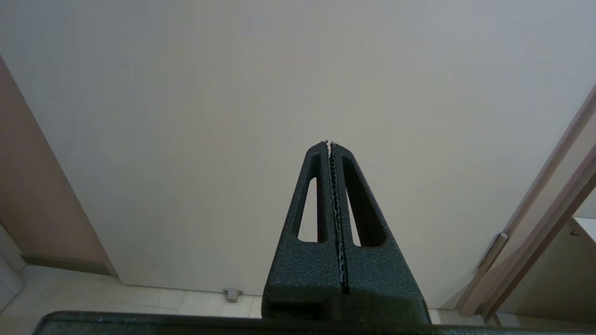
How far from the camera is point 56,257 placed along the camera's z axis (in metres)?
0.912

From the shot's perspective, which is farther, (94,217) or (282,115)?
(94,217)

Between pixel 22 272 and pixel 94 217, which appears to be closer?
pixel 94 217

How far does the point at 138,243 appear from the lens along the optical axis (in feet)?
2.454

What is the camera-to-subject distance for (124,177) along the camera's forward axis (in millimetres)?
620

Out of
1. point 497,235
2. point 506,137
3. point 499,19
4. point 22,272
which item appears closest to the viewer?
point 499,19

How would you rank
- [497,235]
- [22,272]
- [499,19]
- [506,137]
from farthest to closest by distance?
[22,272]
[497,235]
[506,137]
[499,19]

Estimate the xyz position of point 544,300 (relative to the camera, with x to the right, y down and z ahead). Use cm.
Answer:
(60.2, 32.8, 72.9)

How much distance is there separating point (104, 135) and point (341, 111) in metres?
0.444

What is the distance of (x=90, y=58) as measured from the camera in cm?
48.0

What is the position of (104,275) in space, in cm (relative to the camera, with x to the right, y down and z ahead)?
(-58.7, 32.5, 89.0)

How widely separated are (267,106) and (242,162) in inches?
5.03

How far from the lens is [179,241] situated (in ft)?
2.385

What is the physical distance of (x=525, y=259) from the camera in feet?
2.066

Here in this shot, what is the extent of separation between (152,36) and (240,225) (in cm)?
40.5

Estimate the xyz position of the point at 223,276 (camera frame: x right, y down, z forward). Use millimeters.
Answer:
(-203, 291, 794)

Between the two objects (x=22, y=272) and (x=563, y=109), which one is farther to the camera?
(x=22, y=272)

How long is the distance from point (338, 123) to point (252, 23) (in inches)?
7.93

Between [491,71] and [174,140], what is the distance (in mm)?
530

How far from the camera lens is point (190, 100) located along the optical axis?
505mm

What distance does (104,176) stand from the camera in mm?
625

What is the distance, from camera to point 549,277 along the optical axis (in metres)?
0.658

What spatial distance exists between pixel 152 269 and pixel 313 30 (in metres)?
0.745
